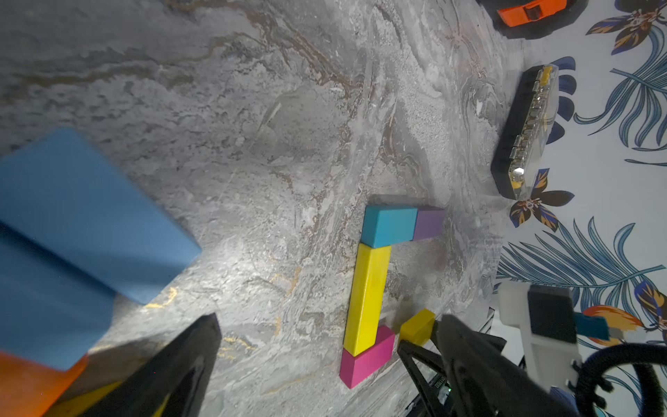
Input: Is the purple block located at (429,221) rightward of where the gripper currently is?
Output: yes
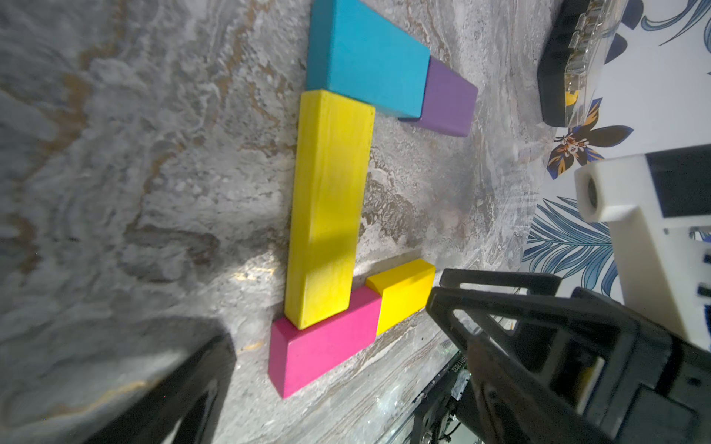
Input: Is the purple block located at (447,97) rightward of where the gripper currently is?
Output: yes
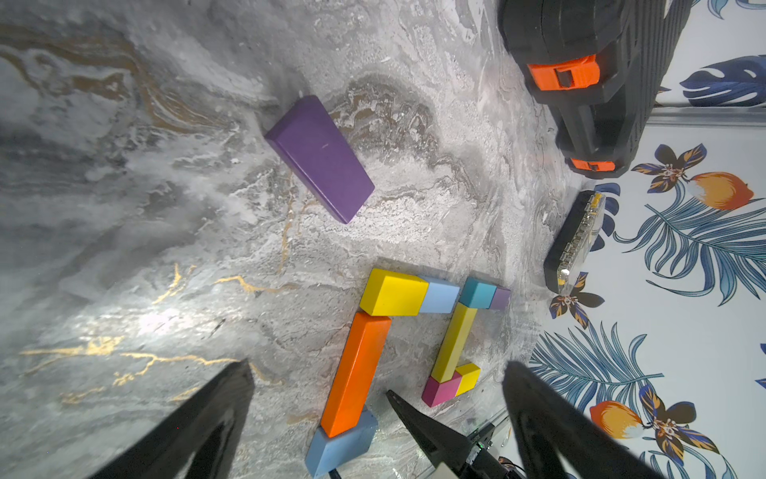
Input: Is the purple block located at (319,160) rightward of where the gripper currently is?
Output: no
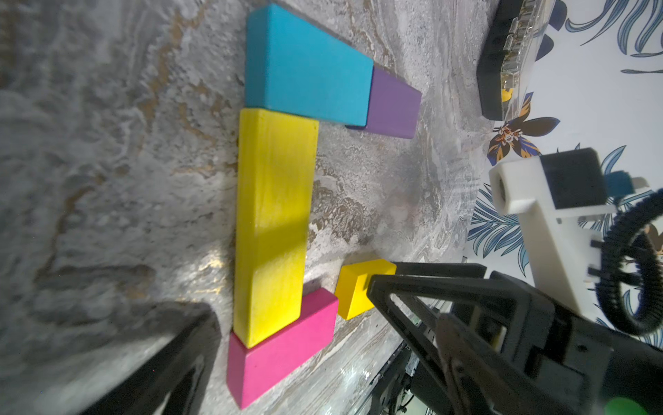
Input: Is the purple block located at (393,104) rightward of where the gripper currently is?
Output: yes
